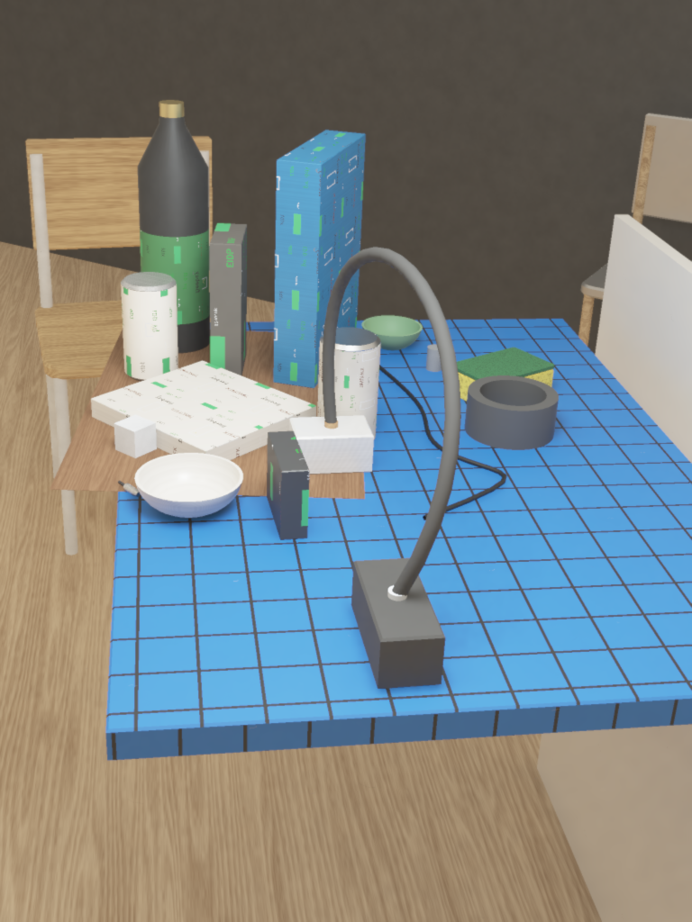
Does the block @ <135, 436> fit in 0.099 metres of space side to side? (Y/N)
Y.

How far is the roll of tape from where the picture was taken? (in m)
1.3

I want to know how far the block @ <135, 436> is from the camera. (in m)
1.3

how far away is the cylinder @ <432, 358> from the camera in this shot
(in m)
1.5

